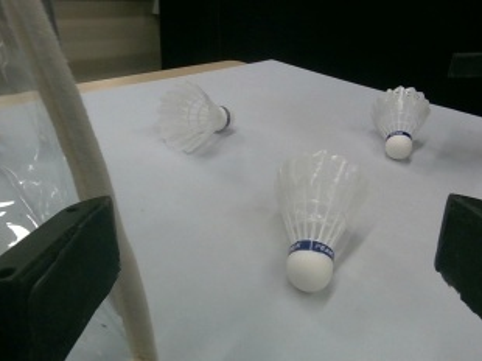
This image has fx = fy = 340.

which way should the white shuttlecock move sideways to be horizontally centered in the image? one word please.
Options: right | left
left
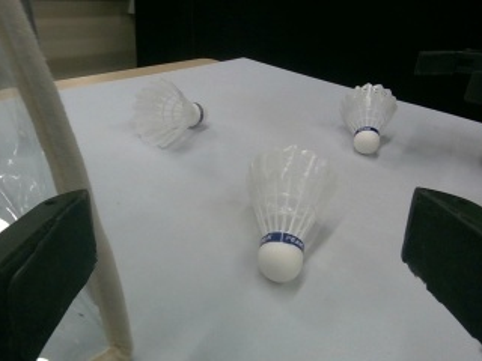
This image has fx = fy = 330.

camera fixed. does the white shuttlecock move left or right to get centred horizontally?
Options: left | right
left
